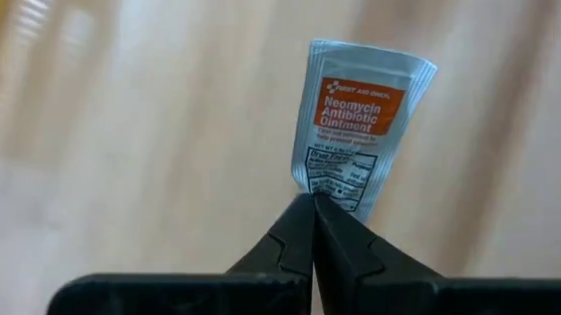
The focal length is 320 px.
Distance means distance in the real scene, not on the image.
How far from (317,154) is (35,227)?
0.637 feet

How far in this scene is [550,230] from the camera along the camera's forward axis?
13.8 centimetres

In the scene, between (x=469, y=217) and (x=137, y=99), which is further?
(x=137, y=99)

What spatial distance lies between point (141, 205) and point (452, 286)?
0.581 ft

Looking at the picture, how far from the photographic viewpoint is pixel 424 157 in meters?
0.15

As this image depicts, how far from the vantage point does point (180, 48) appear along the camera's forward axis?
183 millimetres

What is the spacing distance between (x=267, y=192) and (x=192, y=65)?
0.271 feet

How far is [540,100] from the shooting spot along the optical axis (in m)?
0.14

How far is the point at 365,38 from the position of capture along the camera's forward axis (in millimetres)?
161

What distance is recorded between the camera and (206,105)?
177mm

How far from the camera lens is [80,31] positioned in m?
0.20

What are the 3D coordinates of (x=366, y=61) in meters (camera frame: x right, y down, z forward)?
(0.022, -0.025, 0.084)

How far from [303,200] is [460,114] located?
0.318ft

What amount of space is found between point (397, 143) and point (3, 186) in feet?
0.78

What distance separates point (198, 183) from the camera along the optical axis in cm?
17.5

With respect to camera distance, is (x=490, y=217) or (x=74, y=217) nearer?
(x=490, y=217)

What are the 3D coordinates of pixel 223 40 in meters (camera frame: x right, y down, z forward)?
(-0.031, -0.064, 0.177)

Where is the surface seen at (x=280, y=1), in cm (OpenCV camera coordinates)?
(0.0, -8.3, 17.2)

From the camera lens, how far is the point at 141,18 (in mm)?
189

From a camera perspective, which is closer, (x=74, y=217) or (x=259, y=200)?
(x=259, y=200)

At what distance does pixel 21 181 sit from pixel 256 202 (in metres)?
0.15
